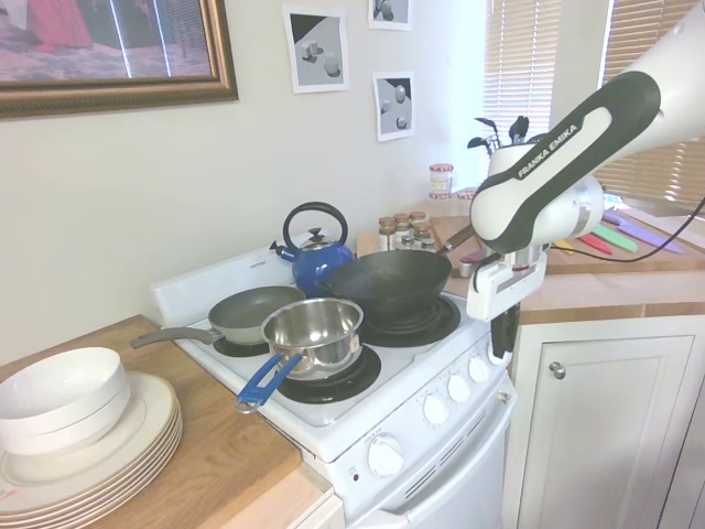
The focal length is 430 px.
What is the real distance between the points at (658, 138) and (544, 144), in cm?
10.2
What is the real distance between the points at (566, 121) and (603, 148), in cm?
5.0
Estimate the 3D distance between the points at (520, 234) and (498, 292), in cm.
16.1
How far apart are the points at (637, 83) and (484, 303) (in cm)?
34.0
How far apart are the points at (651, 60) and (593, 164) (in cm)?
10.0
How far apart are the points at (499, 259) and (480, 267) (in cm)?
4.5
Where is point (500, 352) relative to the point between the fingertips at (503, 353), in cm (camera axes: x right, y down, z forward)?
-1.4, -0.7, -2.4
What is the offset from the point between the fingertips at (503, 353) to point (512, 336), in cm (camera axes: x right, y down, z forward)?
1.4, -2.9, -0.4
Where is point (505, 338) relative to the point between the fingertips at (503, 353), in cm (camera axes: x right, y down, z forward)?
-1.0, -3.1, -3.3
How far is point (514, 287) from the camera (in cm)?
69.3
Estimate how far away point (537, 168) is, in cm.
47.9
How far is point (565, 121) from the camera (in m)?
0.45
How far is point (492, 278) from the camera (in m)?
0.64
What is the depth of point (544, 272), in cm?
75.7
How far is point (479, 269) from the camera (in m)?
0.64
